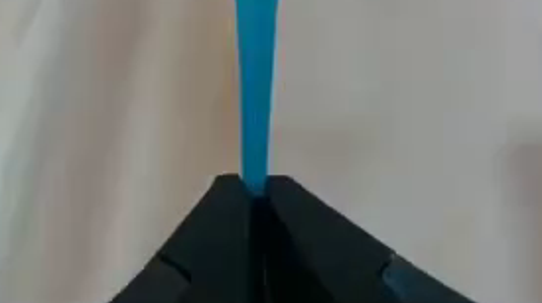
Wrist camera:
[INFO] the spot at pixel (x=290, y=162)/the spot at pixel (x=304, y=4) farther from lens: spot at pixel (x=304, y=4)
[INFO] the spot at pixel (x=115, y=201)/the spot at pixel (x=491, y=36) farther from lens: spot at pixel (x=491, y=36)
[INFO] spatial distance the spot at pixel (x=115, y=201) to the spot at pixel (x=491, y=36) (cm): 15.9
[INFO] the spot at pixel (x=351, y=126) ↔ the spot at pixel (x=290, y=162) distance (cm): 2.7
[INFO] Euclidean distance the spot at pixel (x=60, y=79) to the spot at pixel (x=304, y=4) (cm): 10.2
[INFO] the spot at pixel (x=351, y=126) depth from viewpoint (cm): 23.4
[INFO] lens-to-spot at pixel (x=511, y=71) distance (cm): 25.2
